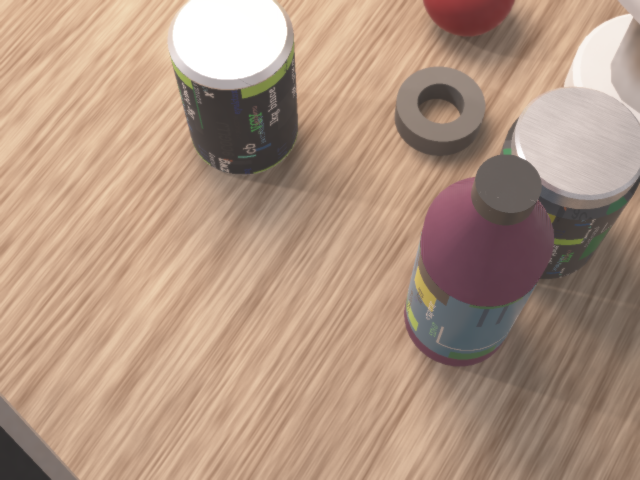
From where this photo was taken, how far away is the bottle near x=478, y=262? Answer in a sentence. Answer: The depth at the bottle near x=478, y=262 is 0.433 m.
I'd like the distance from the camera to the can near x=236, y=81. Answer in a sentence. Answer: In this image, the depth of the can near x=236, y=81 is roughly 0.512 m.
Could you estimate how far the spot at pixel x=562, y=263 is from the camera? Answer in a sentence. Answer: The range from the camera to the spot at pixel x=562, y=263 is 0.549 m.
Can you tell how far the jar near x=578, y=167 is from the camera? Answer in a sentence. Answer: The distance between the lens and the jar near x=578, y=167 is 0.484 m.
Let me know the depth of the spot at pixel x=440, y=358. Answer in a sentence. Answer: From the look of it, the spot at pixel x=440, y=358 is 0.548 m from the camera.
What's the z-distance of the spot at pixel x=157, y=304 from the camera? Answer in a sentence. Answer: The depth of the spot at pixel x=157, y=304 is 0.572 m.
